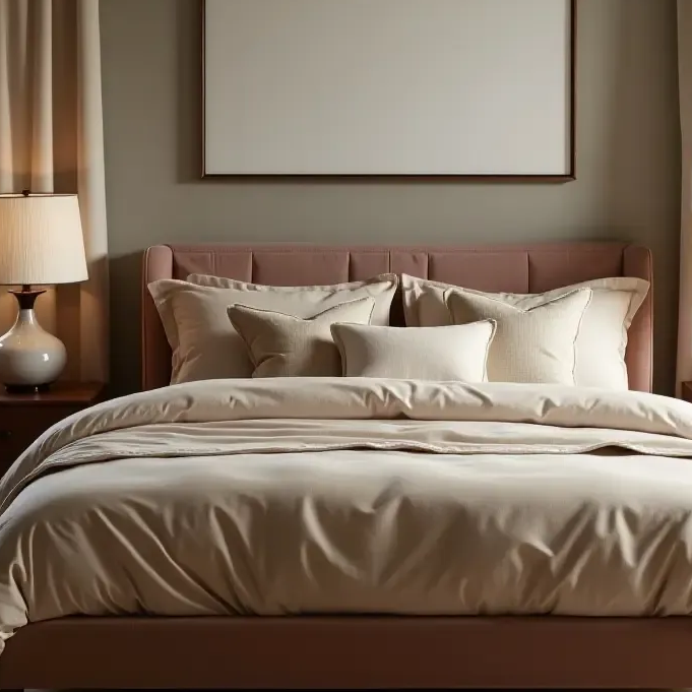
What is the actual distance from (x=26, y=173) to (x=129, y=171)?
1.23ft

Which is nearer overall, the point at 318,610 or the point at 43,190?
the point at 318,610

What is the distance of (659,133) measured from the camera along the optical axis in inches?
185

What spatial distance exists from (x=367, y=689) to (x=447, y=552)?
0.63 metres

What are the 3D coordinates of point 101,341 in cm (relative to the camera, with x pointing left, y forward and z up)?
(90, 474, 2)

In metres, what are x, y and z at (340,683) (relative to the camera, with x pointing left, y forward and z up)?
(0.01, 2.96, -0.77)

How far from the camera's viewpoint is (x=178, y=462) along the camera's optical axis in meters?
3.16

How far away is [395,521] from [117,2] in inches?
104

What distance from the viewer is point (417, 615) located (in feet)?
9.69

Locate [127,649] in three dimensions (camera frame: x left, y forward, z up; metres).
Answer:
(0.50, 2.96, -0.69)

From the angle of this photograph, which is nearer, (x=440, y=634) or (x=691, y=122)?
(x=440, y=634)

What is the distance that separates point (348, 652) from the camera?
294cm

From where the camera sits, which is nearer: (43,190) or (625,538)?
(625,538)

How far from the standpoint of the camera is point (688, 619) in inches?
115

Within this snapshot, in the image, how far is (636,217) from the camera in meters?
4.75

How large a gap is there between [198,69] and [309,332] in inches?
48.6

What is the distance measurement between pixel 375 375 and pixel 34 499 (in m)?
1.27

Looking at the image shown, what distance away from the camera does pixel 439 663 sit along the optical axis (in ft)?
9.63

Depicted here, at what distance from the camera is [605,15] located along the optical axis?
4.68m

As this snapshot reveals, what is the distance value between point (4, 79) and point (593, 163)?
2201mm

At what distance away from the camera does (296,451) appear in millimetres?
3241
